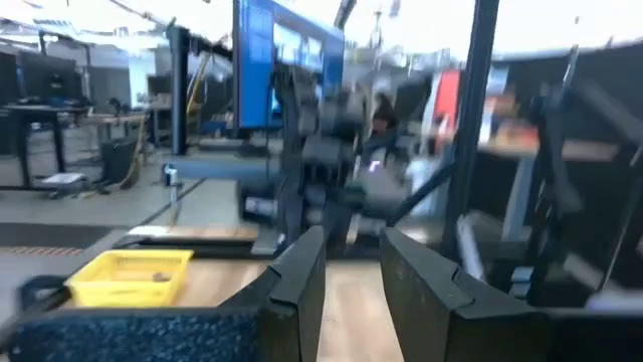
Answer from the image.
In camera coordinates, the spot at pixel (x=397, y=220) has a depth of 28 inches.
In camera coordinates, the spot at pixel (x=332, y=197) has a depth of 15 inches.
In camera coordinates, the spot at pixel (x=513, y=177) has a depth of 88 inches.
